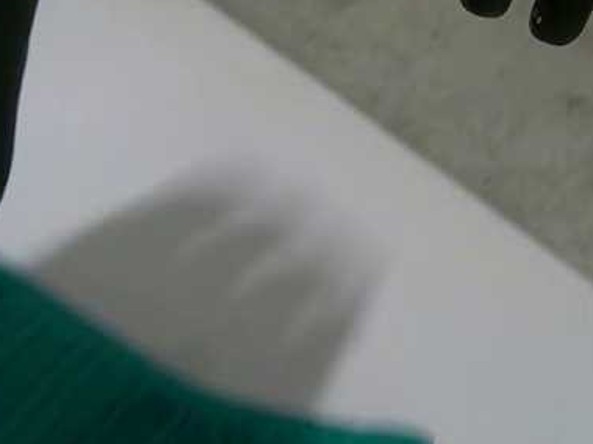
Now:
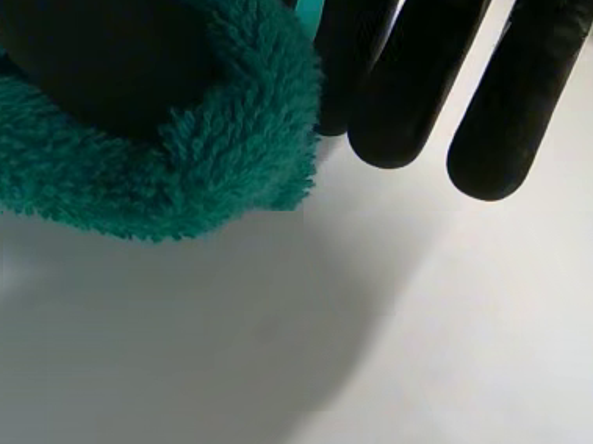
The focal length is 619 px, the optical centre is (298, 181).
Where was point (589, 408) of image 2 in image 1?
out of view
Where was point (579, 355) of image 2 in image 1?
out of view
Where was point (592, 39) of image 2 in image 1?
[335, 95]
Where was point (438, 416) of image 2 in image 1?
out of view
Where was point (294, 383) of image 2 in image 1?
out of view
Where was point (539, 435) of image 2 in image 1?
out of view
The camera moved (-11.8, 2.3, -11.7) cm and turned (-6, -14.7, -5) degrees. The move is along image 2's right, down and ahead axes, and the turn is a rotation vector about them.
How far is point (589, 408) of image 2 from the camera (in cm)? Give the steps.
Match in image 1: out of view, so can't triangulate
Estimated depth ~ 31.5 cm
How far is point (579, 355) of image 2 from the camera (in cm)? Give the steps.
Match in image 1: out of view, so can't triangulate
Estimated depth ~ 33.4 cm
